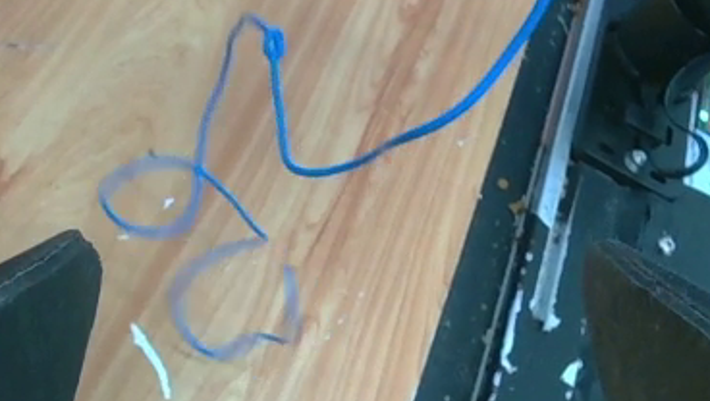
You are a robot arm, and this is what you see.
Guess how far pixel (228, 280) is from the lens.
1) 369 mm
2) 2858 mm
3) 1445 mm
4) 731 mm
1

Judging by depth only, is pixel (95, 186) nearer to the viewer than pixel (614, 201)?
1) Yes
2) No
1

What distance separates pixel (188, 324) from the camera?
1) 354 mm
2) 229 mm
1

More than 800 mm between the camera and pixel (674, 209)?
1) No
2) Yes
1

